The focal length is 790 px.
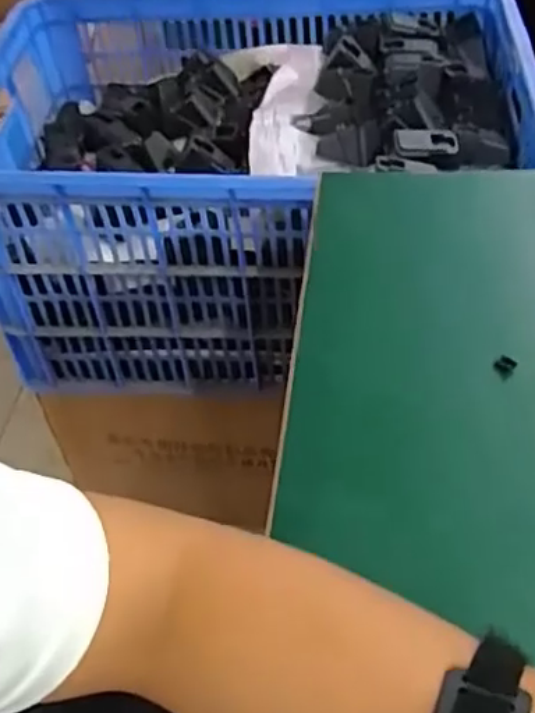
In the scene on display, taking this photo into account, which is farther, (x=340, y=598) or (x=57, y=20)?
(x=57, y=20)

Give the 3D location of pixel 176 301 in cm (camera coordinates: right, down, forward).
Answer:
(-9.5, -5.7, 83.8)

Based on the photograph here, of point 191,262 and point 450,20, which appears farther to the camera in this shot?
point 450,20

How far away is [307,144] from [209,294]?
195mm

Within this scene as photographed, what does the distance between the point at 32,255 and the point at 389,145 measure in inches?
14.58

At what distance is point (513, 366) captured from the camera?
497 millimetres

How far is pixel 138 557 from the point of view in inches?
13.35

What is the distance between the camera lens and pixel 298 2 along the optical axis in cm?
96.2

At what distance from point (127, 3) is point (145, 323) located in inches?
16.51

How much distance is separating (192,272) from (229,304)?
2.33 inches

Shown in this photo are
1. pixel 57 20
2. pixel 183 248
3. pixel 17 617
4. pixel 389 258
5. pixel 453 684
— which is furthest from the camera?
pixel 57 20

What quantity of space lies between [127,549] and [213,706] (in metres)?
0.08

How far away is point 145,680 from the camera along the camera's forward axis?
342 millimetres

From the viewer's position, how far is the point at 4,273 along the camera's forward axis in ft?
2.68

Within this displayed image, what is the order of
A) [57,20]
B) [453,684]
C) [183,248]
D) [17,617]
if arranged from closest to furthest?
[17,617]
[453,684]
[183,248]
[57,20]

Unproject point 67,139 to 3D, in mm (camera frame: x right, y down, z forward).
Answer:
(-231, -251, 946)

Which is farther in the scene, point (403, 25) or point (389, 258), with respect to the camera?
point (403, 25)

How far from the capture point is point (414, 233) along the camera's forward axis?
582 mm

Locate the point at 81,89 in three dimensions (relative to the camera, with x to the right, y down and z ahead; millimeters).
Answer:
(-243, -350, 1072)

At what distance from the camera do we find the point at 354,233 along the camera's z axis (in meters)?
0.60

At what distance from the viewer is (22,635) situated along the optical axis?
0.28 metres

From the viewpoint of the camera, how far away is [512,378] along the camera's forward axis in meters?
0.49

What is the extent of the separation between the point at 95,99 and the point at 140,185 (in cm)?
43.2
